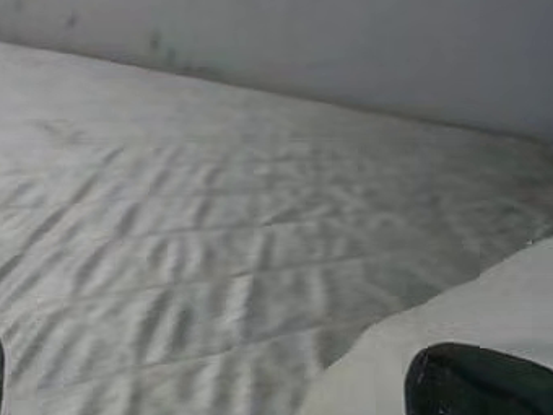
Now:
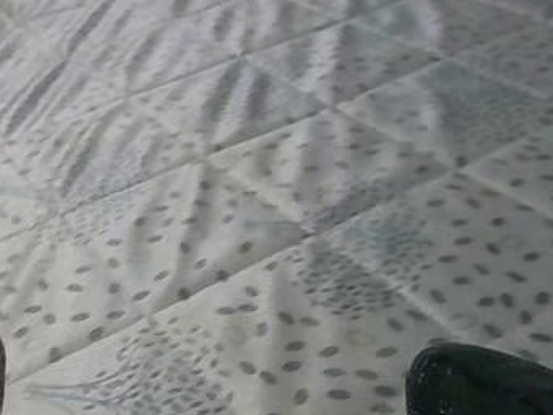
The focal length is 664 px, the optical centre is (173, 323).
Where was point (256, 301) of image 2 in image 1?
out of view
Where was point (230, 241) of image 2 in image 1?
out of view
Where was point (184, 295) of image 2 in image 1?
out of view
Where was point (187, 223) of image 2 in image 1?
out of view
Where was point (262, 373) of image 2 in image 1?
out of view
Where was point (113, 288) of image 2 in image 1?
out of view
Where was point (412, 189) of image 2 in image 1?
out of view
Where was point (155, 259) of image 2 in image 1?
out of view
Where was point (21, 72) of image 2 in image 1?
out of view
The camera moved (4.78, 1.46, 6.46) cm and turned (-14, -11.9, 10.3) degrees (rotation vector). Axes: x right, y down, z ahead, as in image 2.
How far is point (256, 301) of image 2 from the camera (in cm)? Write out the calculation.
In image 1: out of view, so can't triangulate
Depth ~ 30.1 cm
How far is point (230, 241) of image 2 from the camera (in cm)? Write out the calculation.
In image 1: out of view, so can't triangulate
Depth ~ 33.4 cm
